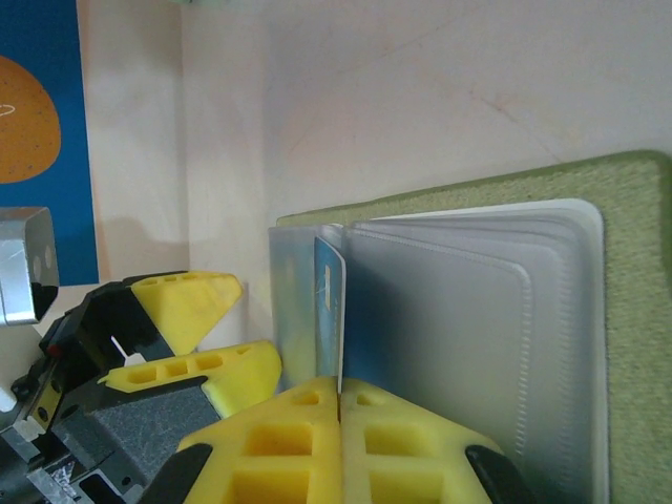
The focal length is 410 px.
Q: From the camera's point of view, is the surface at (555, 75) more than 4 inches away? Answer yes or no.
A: No.
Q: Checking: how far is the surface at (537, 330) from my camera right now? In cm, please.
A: 6.8 centimetres.
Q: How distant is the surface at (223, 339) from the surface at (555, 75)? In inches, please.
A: 12.1 inches.
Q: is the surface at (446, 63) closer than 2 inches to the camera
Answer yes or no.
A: No.
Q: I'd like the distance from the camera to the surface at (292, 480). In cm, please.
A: 6.0 centimetres.
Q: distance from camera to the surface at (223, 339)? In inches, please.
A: 12.9 inches.
